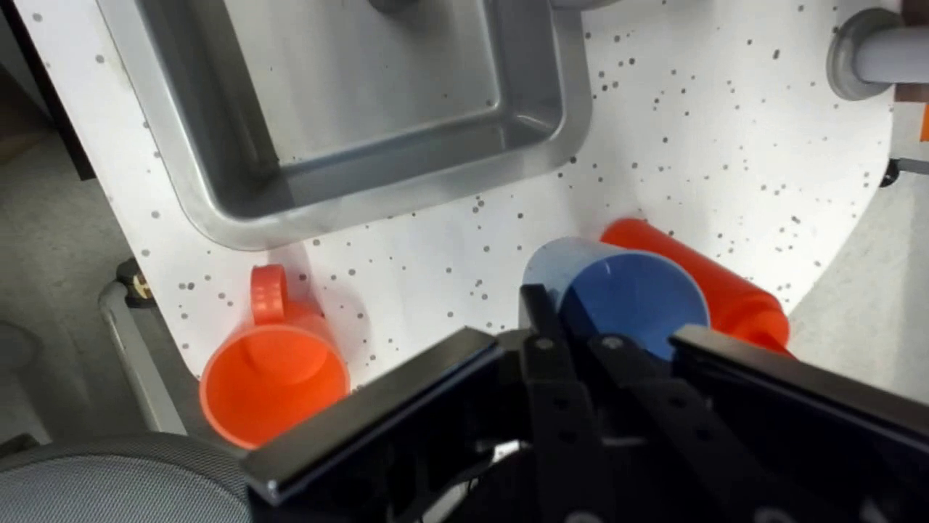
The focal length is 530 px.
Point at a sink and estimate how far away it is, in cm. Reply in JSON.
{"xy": [385, 80], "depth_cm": 28.7}
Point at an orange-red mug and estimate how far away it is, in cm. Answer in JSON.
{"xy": [276, 378], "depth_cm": 24.8}
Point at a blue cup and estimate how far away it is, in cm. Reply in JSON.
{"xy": [639, 298], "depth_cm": 19.1}
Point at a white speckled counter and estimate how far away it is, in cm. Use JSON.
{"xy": [697, 153], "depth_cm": 26.2}
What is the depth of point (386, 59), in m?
0.284
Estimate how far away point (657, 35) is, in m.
0.239
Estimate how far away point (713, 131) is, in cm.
26.0
